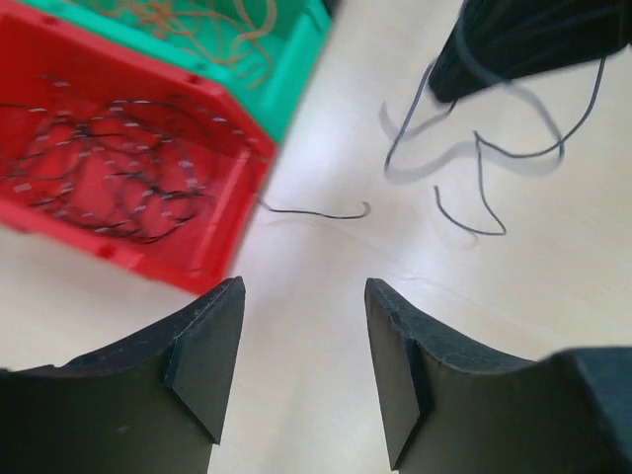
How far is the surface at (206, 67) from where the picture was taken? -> 0.236 m
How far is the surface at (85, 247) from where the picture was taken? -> 0.201 m
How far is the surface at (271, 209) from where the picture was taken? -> 0.295 m
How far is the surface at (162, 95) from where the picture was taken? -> 0.246 m
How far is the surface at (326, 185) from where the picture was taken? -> 0.312 m
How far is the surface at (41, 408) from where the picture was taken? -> 0.047 m
